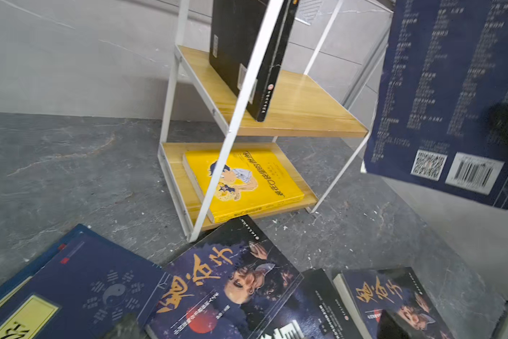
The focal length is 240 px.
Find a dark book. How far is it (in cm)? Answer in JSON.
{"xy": [236, 280], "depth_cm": 34.4}
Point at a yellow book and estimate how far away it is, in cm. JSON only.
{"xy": [255, 187], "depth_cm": 45.8}
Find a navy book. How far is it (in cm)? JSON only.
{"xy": [485, 46], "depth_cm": 18.6}
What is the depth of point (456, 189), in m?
0.228
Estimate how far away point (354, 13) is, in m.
0.693
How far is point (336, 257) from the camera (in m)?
0.489
